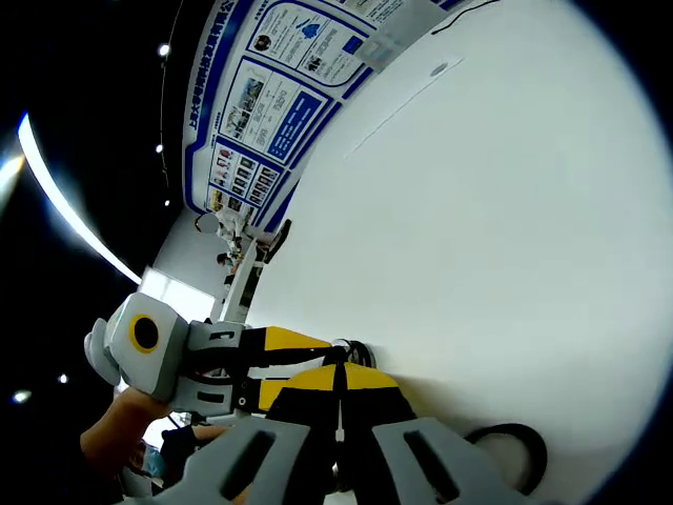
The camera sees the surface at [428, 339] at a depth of 10.8 cm.
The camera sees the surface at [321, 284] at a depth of 25.7 cm.
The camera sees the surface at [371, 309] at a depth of 16.0 cm.
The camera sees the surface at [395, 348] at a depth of 12.4 cm.
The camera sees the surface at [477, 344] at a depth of 8.2 cm.
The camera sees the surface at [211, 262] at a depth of 372.6 cm.
